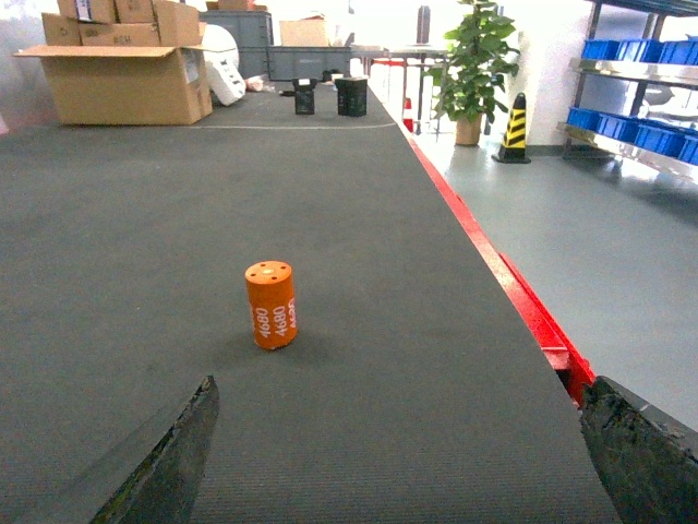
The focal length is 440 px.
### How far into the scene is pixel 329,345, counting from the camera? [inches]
about 17.5 inches

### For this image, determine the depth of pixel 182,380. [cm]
about 40.0 centimetres

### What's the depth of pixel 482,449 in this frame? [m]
about 0.339 metres

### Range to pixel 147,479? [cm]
about 7.1 centimetres

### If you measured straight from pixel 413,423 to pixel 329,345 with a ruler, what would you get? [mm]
about 123 millimetres

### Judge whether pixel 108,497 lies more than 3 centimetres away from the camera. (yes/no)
yes

